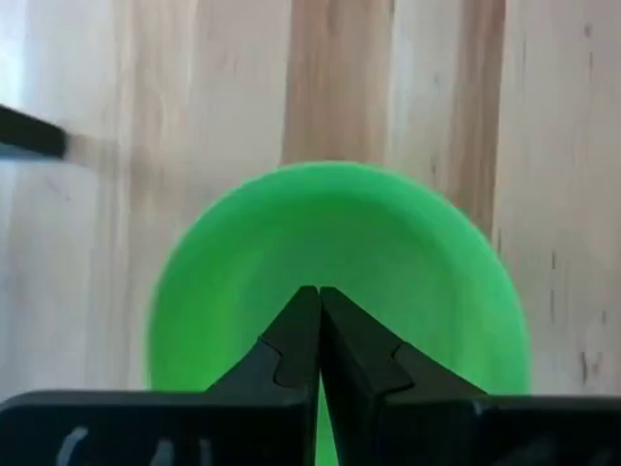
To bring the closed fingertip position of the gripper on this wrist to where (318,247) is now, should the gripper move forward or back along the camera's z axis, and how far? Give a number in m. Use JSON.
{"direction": "forward", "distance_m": 0.054}

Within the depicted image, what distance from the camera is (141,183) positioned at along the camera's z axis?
198 mm

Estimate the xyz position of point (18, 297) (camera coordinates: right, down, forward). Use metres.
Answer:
(-0.149, 0.033, 0.204)

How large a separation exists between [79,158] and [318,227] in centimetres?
13.0

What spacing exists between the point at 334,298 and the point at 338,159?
101 mm

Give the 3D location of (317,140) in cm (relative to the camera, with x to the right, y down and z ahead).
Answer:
(0.3, -4.2, 18.9)

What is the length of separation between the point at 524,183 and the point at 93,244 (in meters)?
0.198

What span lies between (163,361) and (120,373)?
66 millimetres

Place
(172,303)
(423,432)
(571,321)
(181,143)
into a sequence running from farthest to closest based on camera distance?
(181,143), (571,321), (172,303), (423,432)

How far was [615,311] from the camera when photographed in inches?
6.80

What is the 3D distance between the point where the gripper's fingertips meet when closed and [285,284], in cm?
5.7

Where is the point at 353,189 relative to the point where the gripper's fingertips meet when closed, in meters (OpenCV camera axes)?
(0.012, -0.036, 0.043)

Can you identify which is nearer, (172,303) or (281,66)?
(172,303)

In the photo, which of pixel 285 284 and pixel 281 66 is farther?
pixel 281 66

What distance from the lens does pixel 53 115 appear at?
20.5cm

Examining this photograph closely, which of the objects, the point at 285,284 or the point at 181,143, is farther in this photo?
the point at 181,143

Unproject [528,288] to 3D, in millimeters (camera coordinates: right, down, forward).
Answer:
(89, 23, 177)

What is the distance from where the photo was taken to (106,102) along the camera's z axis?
0.202m

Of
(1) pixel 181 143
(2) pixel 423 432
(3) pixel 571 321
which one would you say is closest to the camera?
(2) pixel 423 432

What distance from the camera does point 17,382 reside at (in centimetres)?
20.2

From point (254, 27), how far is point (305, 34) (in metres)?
0.025

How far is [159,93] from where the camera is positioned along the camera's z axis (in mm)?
199

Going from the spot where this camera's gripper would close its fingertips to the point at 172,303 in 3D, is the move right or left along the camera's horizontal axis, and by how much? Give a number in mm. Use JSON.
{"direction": "left", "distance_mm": 54}

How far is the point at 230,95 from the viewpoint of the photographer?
195 mm

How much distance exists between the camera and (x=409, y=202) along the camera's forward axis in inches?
5.95

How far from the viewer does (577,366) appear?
17.4 centimetres
